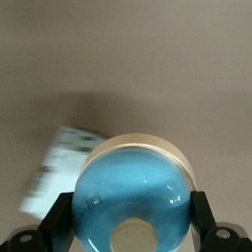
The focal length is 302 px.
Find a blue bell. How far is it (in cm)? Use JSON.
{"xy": [128, 191], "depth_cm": 12.5}
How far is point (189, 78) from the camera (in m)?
0.256
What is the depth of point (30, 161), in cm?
27.5
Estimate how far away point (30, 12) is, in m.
0.225
